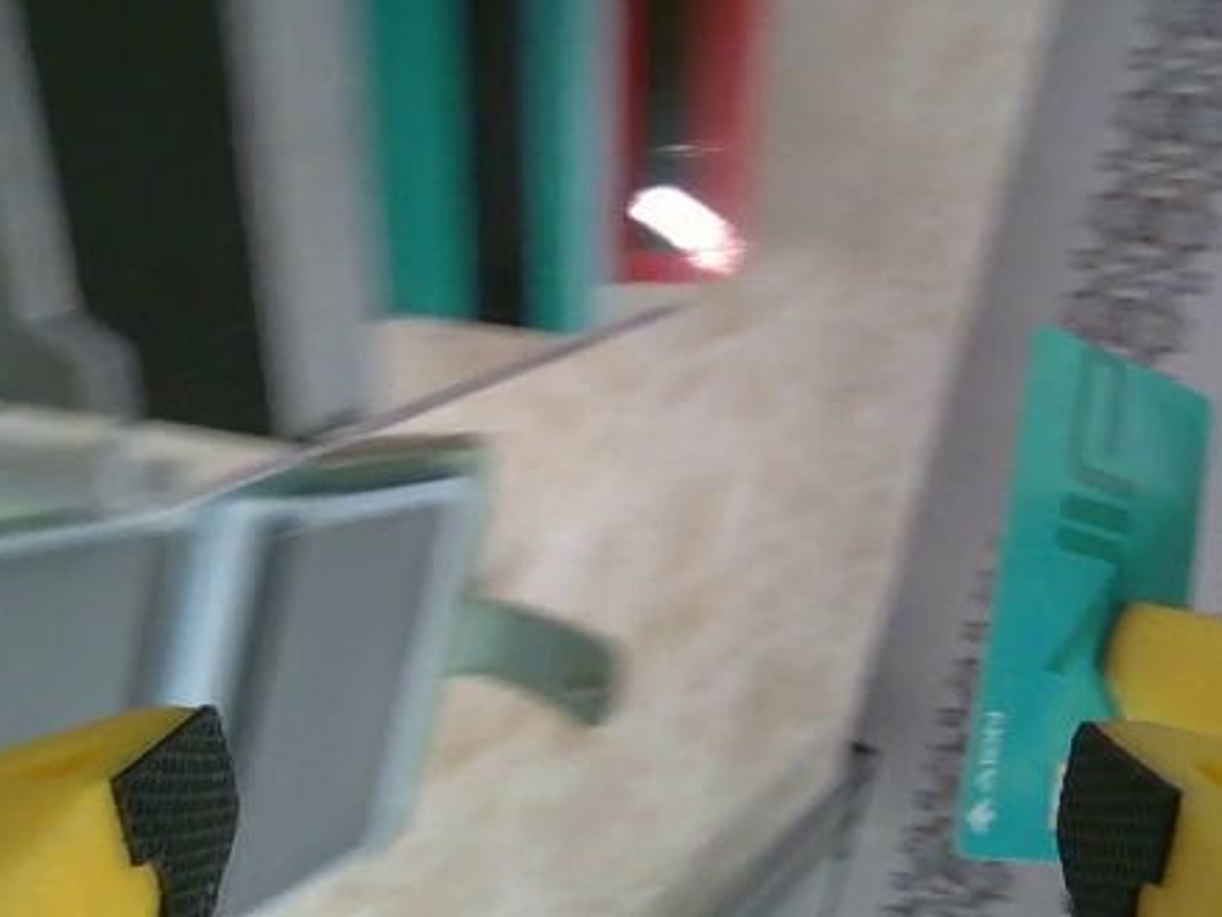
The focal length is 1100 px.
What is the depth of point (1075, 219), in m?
0.651
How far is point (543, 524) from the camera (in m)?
0.304
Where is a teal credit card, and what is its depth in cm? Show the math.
Position in the image: (1114, 440)
Edge pixels: (1049, 860), (1127, 362)
Size in the image = √((1127 - 1049)² + (860 - 362)²) = 504 px
Real size ≈ 8.5 cm
Distance = focal length × real size / size in the image = 1100 × 8.5 / 504 = 18.6 cm
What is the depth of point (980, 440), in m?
0.680
